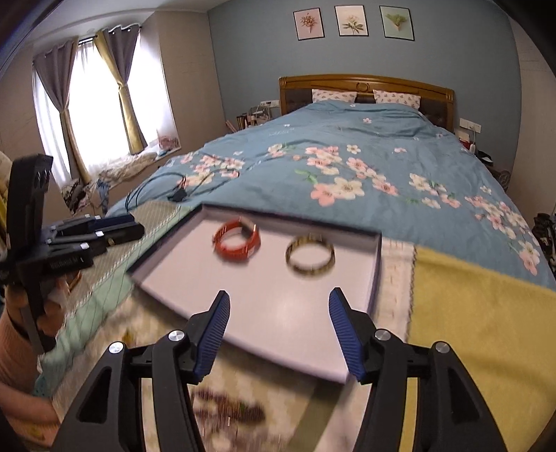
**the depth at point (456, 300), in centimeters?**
17.7cm.

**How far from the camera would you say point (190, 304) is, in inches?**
9.1in.

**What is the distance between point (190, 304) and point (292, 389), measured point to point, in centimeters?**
15.2cm.

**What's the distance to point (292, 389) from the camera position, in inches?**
5.7in.

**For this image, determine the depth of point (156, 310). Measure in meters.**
0.226m.

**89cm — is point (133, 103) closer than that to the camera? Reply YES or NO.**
NO.

